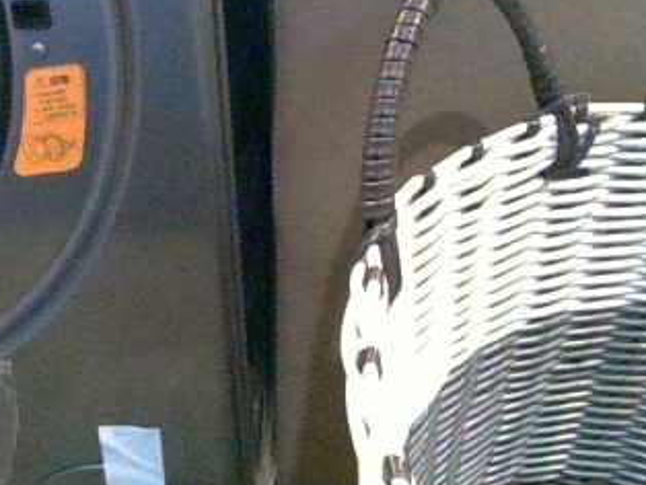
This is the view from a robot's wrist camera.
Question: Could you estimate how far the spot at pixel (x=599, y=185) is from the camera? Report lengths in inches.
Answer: approximately 15.3 in

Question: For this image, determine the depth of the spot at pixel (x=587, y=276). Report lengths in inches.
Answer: approximately 16.8 in

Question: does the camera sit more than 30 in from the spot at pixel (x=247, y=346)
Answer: no

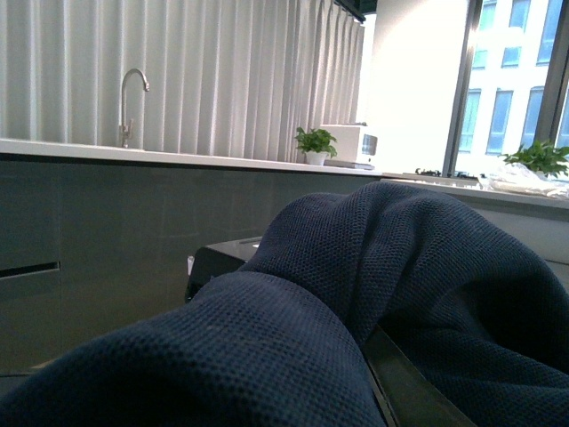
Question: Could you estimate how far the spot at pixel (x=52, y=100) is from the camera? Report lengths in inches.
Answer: approximately 67.0 in

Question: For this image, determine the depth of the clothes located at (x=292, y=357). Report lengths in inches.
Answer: approximately 2.3 in

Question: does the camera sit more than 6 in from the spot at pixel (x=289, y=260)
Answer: no

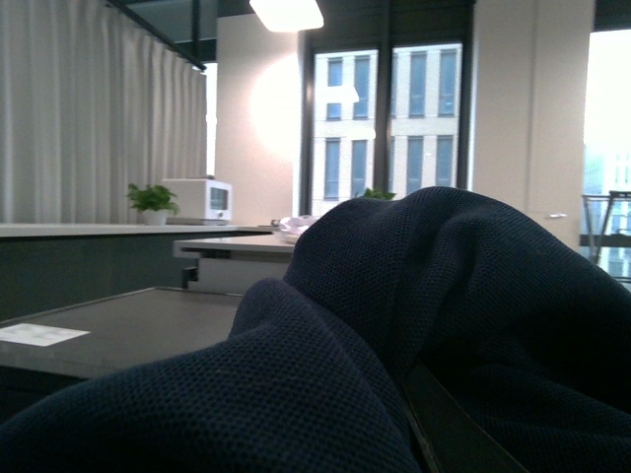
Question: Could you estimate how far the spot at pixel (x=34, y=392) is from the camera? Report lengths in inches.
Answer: approximately 16.2 in

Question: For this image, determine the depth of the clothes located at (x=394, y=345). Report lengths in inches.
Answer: approximately 3.0 in

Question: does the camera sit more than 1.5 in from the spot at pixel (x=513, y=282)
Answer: yes

